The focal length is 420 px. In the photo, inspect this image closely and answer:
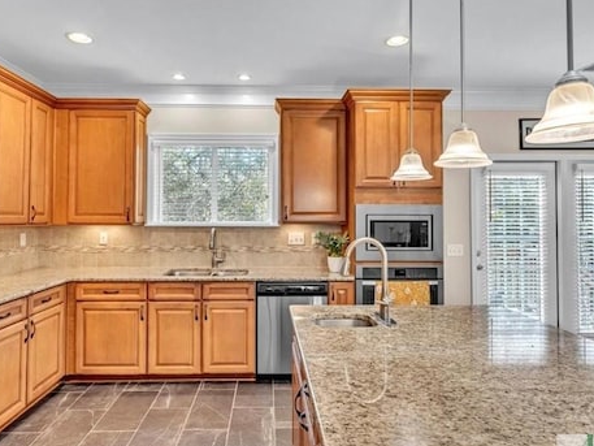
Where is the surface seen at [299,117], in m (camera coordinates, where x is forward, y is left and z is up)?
(3.93, -0.02, 0.99)

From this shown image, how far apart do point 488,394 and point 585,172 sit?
4059 millimetres

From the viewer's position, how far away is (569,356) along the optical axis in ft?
5.19

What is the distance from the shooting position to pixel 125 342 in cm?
346

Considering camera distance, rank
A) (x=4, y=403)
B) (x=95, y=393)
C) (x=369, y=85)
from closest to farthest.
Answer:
1. (x=4, y=403)
2. (x=95, y=393)
3. (x=369, y=85)

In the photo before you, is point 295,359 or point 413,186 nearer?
point 295,359

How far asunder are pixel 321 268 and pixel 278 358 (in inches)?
38.8

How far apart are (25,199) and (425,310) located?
10.1ft

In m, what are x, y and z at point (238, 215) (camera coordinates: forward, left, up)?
(4.18, 0.59, 0.08)

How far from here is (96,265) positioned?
13.2 ft

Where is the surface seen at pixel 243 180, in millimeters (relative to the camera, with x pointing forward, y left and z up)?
(4190, 540, 431)

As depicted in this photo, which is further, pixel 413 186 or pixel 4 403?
pixel 413 186

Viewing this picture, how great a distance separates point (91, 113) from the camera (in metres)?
3.70

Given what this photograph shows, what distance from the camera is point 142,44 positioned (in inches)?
118

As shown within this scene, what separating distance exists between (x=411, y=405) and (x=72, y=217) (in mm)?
3493

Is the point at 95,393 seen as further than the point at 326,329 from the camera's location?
Yes

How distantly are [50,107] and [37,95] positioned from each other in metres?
0.23

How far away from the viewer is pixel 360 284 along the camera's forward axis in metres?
3.63

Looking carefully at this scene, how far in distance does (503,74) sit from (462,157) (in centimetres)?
239

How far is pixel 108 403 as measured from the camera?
312 centimetres

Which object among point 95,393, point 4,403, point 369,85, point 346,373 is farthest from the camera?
point 369,85

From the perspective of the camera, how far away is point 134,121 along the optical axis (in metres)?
3.76

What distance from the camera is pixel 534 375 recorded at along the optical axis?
1379 mm
